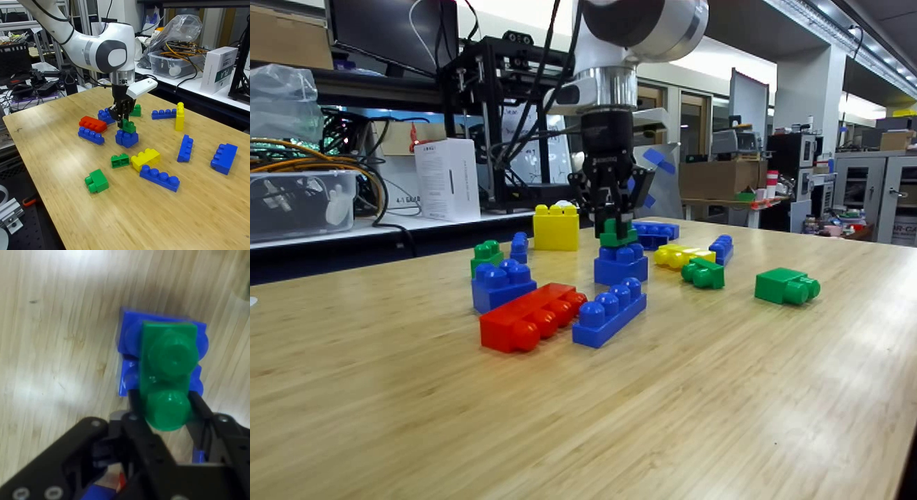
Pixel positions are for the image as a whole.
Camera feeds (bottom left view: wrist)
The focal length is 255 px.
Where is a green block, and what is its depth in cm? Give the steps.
Location: (170, 375)
Edge pixels: (166, 430), (170, 323)
Apparent span = sqrt((170 - 166)^2 + (430 - 323)^2) = 107 px
Physical span: about 6.3 cm
Distance from the camera = focal length * physical span / apparent span = 255 * 6.3 / 107 = 15.0 cm
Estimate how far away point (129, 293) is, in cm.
21.5
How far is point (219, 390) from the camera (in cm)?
25.1
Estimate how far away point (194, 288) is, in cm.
21.7
